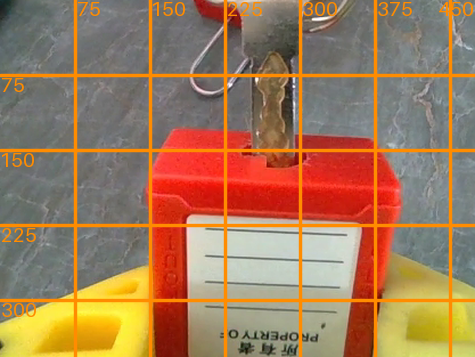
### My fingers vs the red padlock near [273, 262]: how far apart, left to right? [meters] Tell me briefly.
It comes to 0.001 metres to the right.

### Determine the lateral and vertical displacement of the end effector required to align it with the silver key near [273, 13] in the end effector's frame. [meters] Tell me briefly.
Approximately 0.001 metres to the right and 0.056 metres up.

